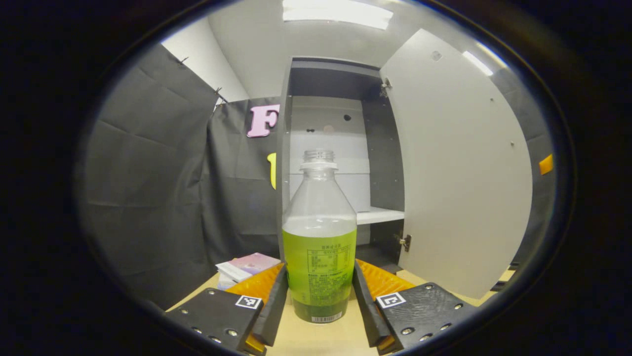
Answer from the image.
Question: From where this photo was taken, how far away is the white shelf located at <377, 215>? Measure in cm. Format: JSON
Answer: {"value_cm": 44.7}

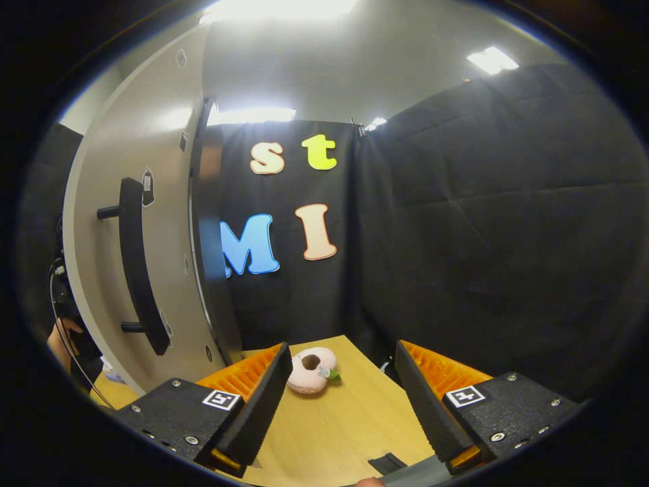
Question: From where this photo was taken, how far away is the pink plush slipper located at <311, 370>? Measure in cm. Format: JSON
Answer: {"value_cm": 51.2}

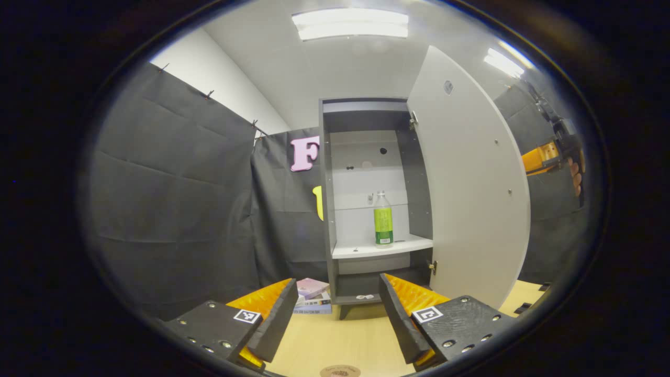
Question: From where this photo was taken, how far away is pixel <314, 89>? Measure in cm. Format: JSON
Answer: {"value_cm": 244.1}

